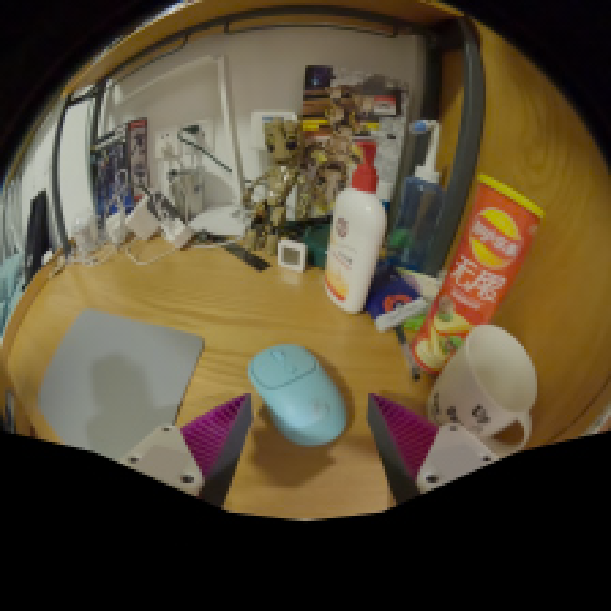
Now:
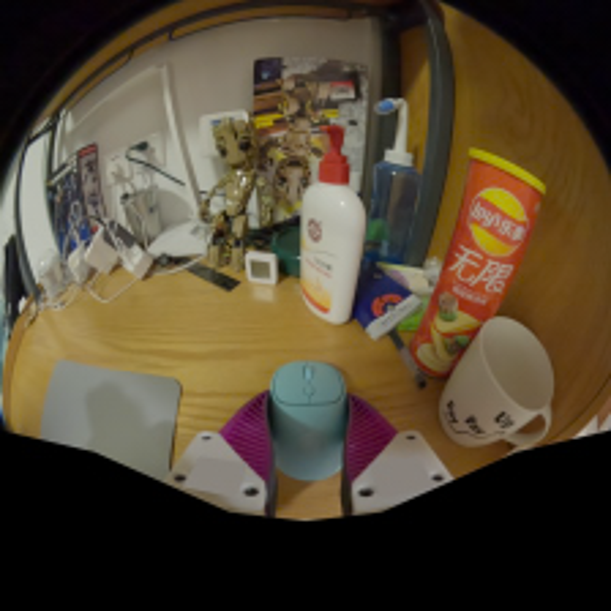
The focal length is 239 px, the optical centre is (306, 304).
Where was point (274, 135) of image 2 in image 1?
[318, 138]
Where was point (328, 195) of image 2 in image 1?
[357, 199]
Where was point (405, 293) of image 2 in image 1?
[415, 295]
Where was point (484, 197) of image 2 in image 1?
[484, 216]
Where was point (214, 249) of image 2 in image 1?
[251, 233]
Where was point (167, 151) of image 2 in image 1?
[217, 138]
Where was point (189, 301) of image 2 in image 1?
[222, 274]
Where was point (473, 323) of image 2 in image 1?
[466, 325]
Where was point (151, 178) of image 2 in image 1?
[199, 160]
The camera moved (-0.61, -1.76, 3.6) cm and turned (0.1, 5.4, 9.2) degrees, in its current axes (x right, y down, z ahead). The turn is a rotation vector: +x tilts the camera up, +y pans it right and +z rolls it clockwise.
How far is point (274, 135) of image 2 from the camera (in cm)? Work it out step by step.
In image 1: (318, 138)
Lens distortion: too large to triangulate
Depth by eye ≈ 31.7 cm
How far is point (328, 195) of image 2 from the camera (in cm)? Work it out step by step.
In image 1: (357, 199)
Lens distortion: too large to triangulate
Depth by eye ≈ 18.7 cm
